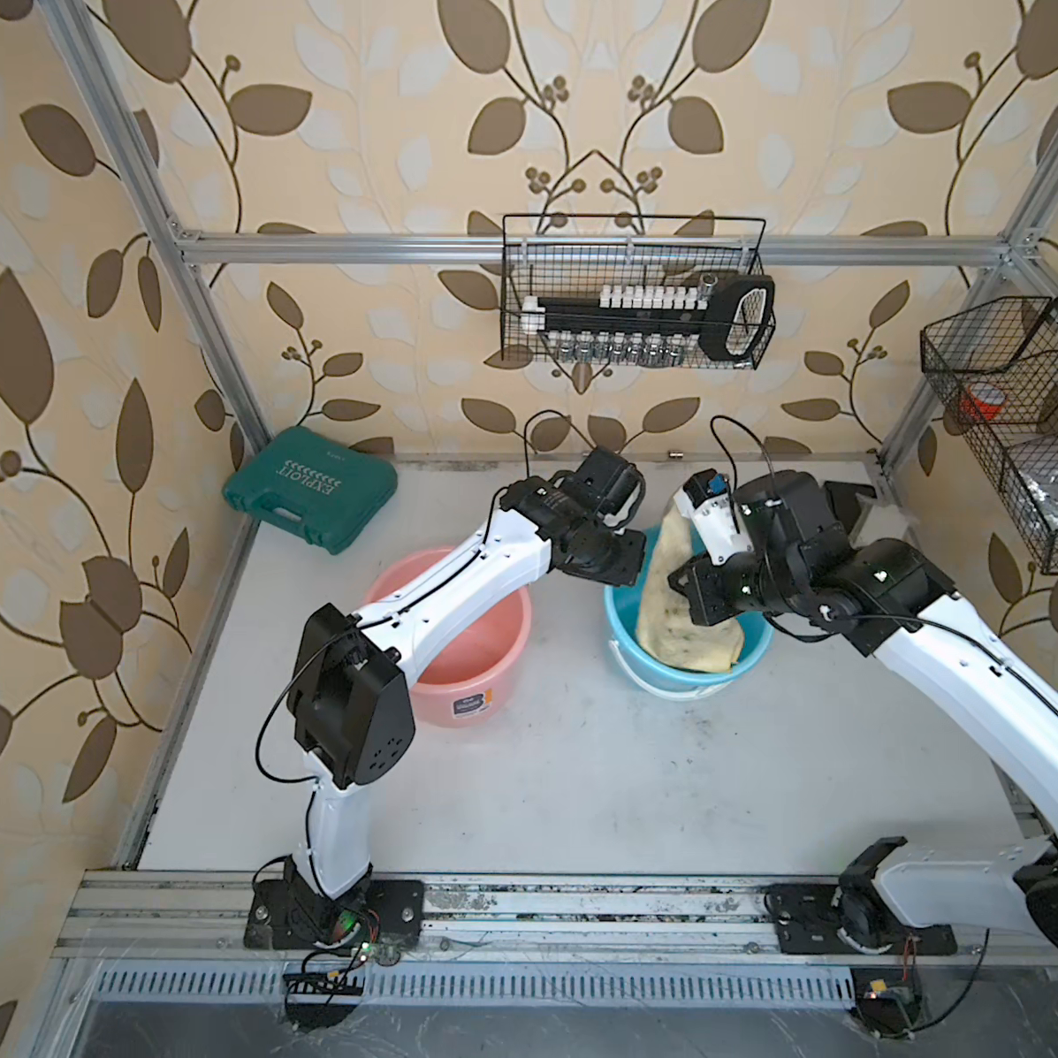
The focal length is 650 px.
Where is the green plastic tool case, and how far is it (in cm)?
(327, 489), 110.9 cm
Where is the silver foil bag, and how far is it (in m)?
(1054, 472), 0.746 m
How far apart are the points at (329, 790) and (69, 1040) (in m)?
0.473
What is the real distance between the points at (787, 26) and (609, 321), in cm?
37.8
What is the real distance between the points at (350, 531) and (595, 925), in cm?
67.8
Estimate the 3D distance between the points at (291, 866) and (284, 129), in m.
0.871
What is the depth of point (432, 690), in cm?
77.8
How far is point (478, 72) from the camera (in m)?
0.784
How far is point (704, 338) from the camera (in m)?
0.868
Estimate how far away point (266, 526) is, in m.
1.115
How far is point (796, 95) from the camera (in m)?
0.802
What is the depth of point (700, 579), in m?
0.631
